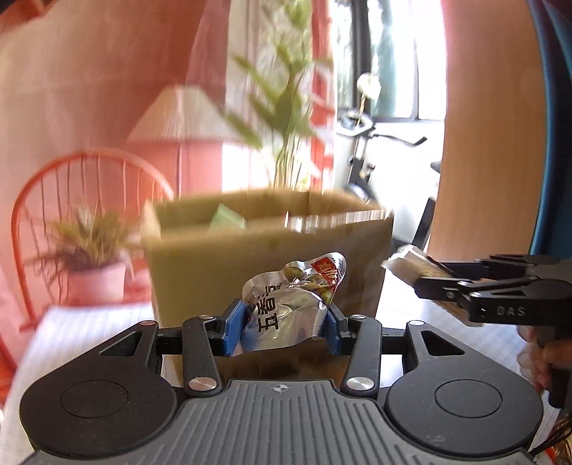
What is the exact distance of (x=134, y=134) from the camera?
45.8 centimetres

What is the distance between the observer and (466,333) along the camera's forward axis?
398 millimetres

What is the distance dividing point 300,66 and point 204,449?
815 mm

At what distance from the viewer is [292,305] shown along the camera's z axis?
5.08 inches

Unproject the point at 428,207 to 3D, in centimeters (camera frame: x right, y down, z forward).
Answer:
(64.9, -15.2, 103.9)

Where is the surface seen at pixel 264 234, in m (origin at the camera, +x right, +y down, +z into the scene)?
(-0.015, -0.007, 0.238)

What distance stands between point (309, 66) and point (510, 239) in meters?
0.711

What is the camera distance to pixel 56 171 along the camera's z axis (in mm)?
374

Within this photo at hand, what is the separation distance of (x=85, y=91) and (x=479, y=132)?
882 millimetres

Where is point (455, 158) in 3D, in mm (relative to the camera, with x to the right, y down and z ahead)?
(457, -218, 567)

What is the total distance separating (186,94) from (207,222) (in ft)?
1.031

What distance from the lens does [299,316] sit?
127 mm

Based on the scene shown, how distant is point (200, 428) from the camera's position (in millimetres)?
45

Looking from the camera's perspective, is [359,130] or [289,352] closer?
[289,352]

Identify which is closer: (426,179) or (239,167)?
(239,167)

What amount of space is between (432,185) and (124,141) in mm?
1130

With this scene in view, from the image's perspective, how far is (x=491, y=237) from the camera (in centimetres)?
49.4

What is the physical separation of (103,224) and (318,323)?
0.529 meters

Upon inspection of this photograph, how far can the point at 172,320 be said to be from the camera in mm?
230

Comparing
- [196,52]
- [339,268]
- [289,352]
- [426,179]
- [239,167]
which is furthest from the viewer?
[426,179]

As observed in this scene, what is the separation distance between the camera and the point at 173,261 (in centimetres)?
21.1

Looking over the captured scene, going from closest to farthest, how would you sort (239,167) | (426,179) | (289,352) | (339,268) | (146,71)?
(339,268), (289,352), (146,71), (239,167), (426,179)

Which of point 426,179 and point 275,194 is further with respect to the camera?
point 426,179
